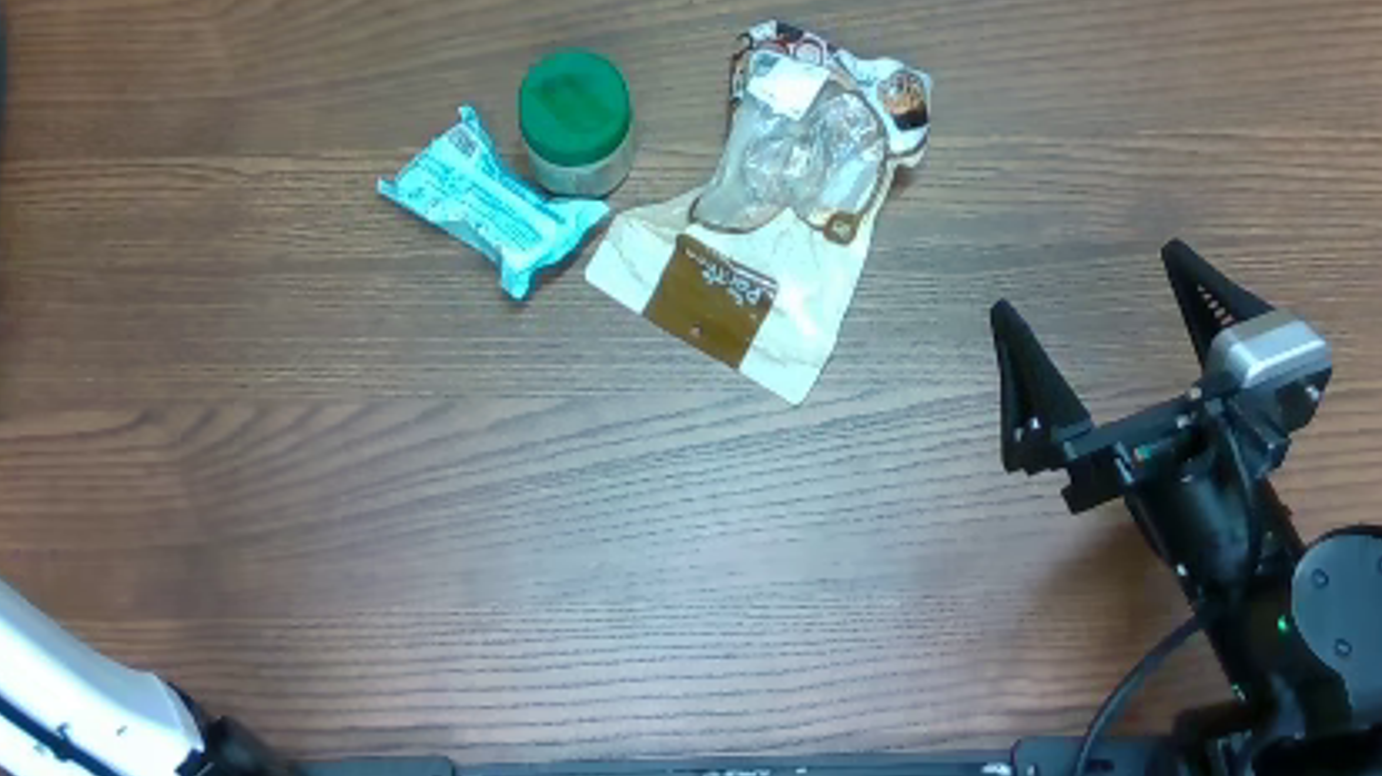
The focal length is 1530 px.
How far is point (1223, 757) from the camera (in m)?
0.66
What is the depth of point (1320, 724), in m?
0.61
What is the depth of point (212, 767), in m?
0.67
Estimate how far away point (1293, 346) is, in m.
0.70
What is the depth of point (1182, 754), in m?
0.70
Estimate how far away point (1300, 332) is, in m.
0.71
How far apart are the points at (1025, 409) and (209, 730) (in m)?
0.41
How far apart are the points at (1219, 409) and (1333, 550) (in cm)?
14.5
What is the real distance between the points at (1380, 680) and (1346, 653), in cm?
1.5
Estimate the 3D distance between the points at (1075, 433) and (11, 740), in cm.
46.2
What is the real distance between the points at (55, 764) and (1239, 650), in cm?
50.2
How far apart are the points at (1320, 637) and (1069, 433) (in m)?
0.13
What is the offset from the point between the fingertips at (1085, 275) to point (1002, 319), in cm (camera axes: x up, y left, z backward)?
-2.0, 4.5, 1.7
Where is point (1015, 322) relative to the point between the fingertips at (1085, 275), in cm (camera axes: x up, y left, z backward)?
-2.0, 4.0, 2.7
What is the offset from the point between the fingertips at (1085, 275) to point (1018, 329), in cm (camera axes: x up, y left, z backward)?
-2.3, 4.0, 3.0
